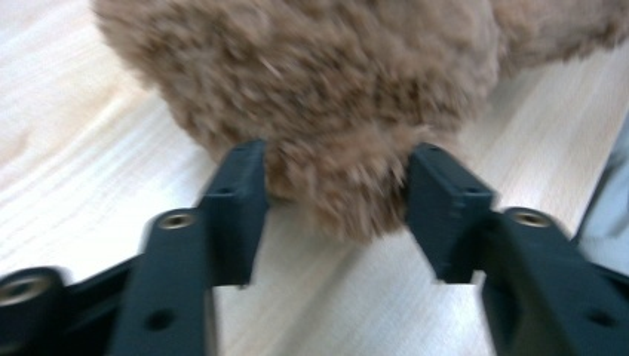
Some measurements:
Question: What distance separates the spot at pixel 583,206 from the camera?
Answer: Approx. 17.3 cm

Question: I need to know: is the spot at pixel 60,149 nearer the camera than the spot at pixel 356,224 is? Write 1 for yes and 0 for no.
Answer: 0

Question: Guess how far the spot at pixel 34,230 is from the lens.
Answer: Approx. 15.0 cm

